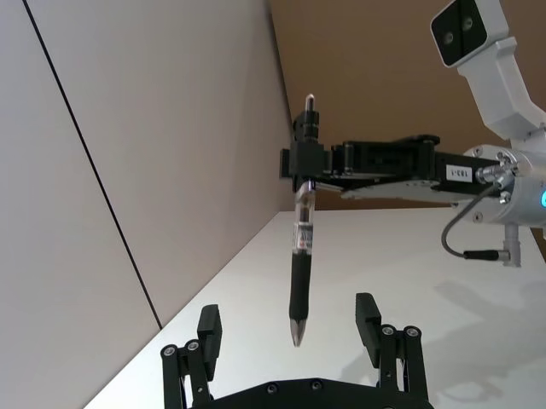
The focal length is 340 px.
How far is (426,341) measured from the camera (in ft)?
1.265

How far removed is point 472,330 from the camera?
0.387 metres

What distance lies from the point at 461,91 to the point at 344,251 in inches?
16.03

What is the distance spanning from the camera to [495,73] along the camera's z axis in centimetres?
25.6

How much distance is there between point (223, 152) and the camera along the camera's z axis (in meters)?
0.655

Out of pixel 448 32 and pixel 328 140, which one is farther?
pixel 328 140

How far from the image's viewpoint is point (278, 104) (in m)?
0.856

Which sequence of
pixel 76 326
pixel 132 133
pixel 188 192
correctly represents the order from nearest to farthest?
1. pixel 76 326
2. pixel 132 133
3. pixel 188 192

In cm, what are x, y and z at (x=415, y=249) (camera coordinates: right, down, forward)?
(24.1, 8.5, 57.5)

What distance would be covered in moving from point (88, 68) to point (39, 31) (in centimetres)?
5.9

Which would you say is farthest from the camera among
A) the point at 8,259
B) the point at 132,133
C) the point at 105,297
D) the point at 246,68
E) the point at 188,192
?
the point at 246,68

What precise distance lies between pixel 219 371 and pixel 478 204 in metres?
0.338

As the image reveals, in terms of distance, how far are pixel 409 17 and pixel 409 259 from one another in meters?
0.479

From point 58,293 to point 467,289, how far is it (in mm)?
514

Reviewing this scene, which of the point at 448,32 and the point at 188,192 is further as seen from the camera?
the point at 188,192

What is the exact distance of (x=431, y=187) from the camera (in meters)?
0.211

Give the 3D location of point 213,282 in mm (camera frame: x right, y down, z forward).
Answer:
(-109, 148, 601)

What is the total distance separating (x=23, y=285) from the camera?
0.348 meters

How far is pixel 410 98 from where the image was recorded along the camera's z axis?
0.725 meters

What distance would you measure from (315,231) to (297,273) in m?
0.528

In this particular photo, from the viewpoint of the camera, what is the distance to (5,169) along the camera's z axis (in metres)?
0.337

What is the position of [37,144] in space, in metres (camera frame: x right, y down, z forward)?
(-0.259, -0.061, 0.365)
